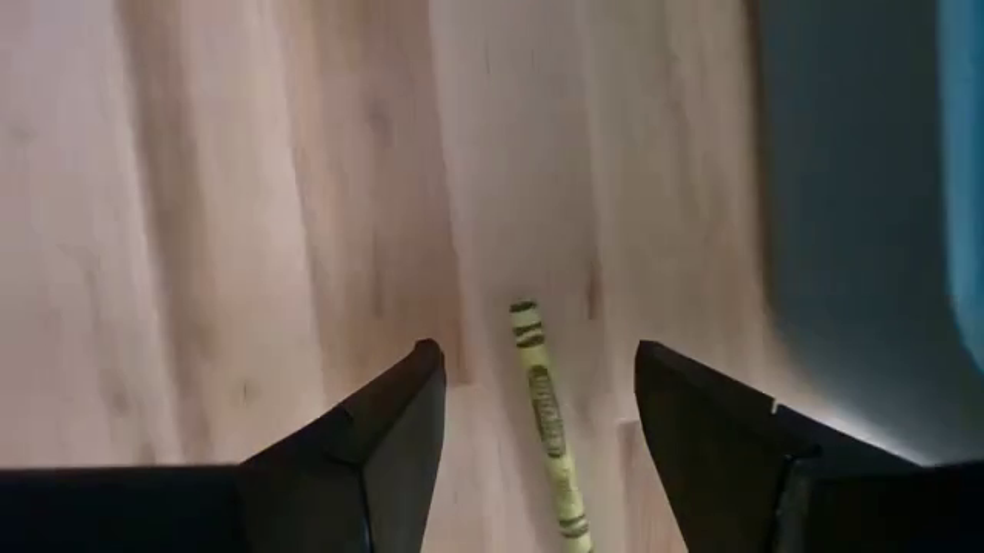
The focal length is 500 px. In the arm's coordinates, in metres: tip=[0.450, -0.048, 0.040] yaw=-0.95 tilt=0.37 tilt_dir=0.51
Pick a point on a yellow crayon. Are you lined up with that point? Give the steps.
Yellow crayon: pixel (546, 415)
Spot straight below the gripper: (529, 339)
Offset right in the image ≈ 0.005 m
Offset up in the image ≈ -0.023 m
Image right, in the arm's axes = (cos(yaw), sin(yaw)) = (cos(-0.95), sin(-0.95)) = (0.582, -0.813)
Image up, in the arm's axes = (-sin(yaw), cos(yaw)) = (0.813, 0.582)
Move = offset right · image right + offset up · image up = 0.005 · (0.582, -0.813) + (-0.023) · (0.813, 0.582) = (-0.016, -0.017) m
New position = tip + move = (0.450, -0.048) + (-0.016, -0.017) = (0.434, -0.065) m
Distance to move = √((-0.016)² + (-0.017)²) = 0.023 m
Lined up (within 0.02 m)? 0.023 ≥ 0.02, so no
